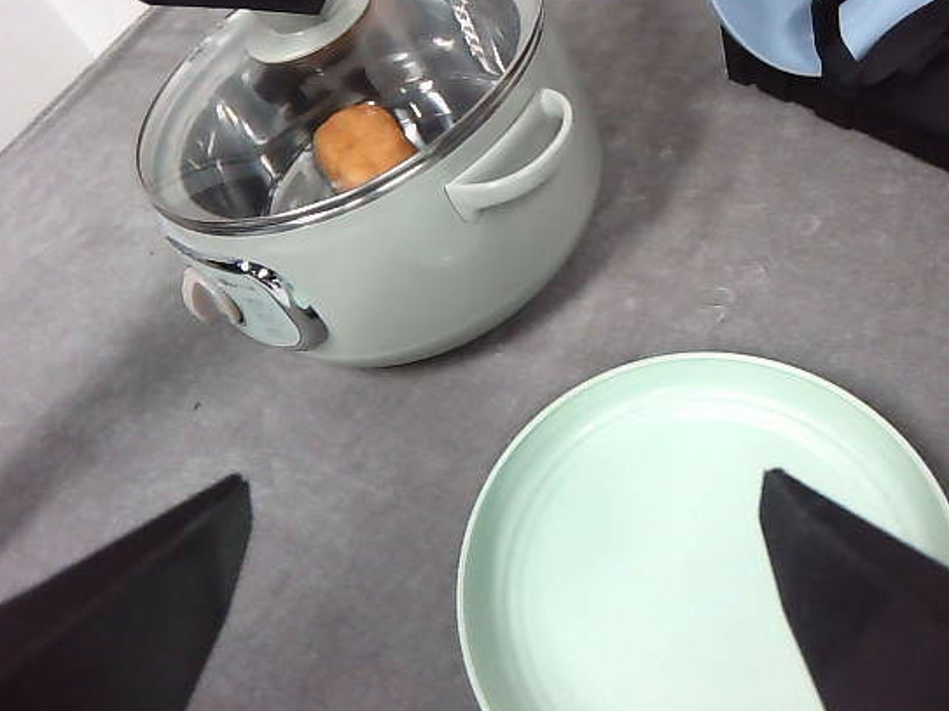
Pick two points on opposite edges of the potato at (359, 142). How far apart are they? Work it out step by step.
Actual span ≈ 5.1 cm
Edge pixels: (322, 168), (396, 119)
Span in pixels = √((396 − 322)² + (168 − 119)²) = 89 px
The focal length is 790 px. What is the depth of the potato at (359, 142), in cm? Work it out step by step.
Distance = focal length × actual span ÷ span in pixels = 790 × 5.1 ÷ 89 = 45.3 cm
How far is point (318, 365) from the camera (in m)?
0.49
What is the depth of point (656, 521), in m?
0.35
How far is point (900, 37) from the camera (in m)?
0.46
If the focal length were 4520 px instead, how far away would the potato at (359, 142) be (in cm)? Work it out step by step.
Distance = focal length × actual span ÷ span in pixels = 4520 × 5.1 ÷ 89 = 259.0 cm
